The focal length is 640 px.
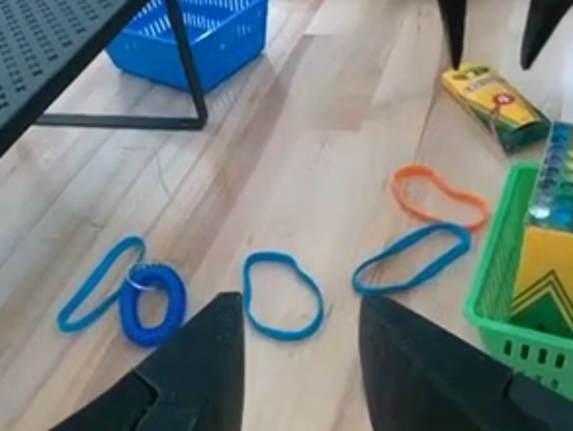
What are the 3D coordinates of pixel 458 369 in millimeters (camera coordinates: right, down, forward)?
(21, 19, 78)

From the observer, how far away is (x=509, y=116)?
1.444 ft

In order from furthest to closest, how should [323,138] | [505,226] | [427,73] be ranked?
[427,73] → [323,138] → [505,226]

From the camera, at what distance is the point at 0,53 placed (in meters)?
0.356

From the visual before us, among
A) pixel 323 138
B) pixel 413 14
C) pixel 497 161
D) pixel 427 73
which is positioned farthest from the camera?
pixel 413 14

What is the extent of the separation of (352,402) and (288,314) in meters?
0.068

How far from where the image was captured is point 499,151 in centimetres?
44.1

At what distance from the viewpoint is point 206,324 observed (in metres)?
0.091

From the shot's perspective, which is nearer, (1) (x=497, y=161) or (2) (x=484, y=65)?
(1) (x=497, y=161)

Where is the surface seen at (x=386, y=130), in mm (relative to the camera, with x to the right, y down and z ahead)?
(74, -64, 482)

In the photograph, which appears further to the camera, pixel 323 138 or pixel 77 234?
pixel 323 138

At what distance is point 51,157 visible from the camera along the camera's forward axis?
529mm

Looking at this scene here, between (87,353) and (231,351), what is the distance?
303 mm

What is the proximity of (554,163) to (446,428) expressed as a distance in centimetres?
22.3

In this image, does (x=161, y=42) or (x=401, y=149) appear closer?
(x=401, y=149)

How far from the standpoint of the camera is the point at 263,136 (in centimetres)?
50.1

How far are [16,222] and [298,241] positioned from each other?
22.0 centimetres

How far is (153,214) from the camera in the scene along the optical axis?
17.70 inches

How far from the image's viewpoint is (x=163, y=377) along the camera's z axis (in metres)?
0.073

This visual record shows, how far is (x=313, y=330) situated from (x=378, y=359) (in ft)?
0.848

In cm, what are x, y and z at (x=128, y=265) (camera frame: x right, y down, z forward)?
(-10.5, 3.3, 41.2)

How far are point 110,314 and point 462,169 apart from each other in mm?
250

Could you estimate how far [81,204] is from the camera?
1.547 feet
